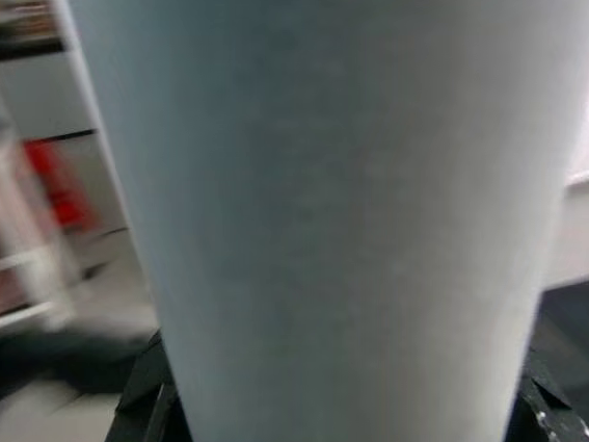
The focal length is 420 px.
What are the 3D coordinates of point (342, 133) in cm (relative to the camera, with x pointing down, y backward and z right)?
(-0.9, -4.5, 0.5)

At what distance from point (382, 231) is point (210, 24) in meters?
0.03

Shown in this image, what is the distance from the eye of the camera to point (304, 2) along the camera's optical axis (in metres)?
0.04

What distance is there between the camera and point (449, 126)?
4.5 cm

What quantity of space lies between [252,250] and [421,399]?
0.104ft

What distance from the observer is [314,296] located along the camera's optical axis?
0.05m

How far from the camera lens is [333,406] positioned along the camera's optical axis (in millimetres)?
57

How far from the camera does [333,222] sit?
0.157 feet

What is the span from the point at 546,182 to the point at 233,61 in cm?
4.1

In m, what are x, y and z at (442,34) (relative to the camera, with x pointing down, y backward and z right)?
(-0.019, -0.042, 0.015)

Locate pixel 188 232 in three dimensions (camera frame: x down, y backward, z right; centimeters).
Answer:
(0.1, -5.1, -1.3)

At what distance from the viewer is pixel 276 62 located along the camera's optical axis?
4.2cm

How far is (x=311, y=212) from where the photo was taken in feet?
0.16

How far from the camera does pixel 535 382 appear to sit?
0.07m

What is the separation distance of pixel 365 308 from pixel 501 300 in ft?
0.06

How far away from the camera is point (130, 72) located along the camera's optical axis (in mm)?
47

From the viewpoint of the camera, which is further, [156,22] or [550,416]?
[550,416]

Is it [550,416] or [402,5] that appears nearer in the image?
[402,5]

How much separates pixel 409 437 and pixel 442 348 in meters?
0.02
